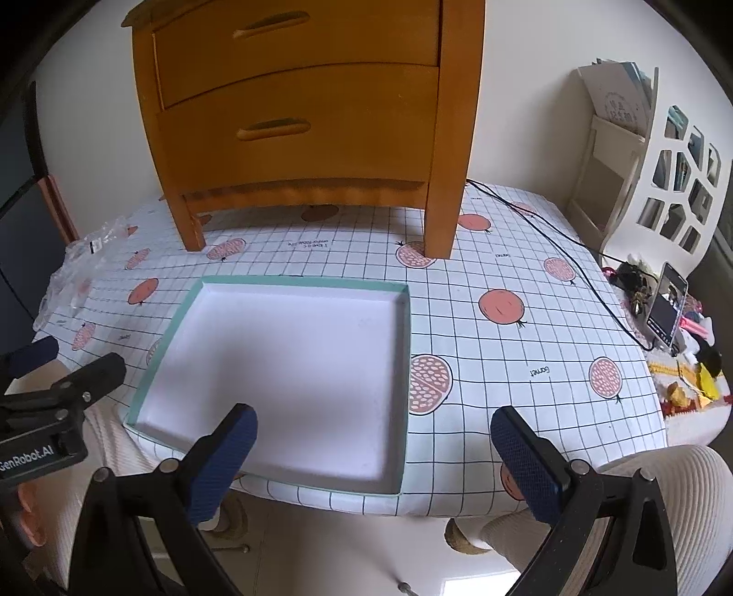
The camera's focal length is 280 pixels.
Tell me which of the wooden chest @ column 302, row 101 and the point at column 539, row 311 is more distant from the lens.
point at column 539, row 311

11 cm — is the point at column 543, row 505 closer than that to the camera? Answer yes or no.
Yes

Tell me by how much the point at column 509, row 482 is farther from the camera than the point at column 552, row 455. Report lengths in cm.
14.2

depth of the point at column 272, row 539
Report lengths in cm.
63.2

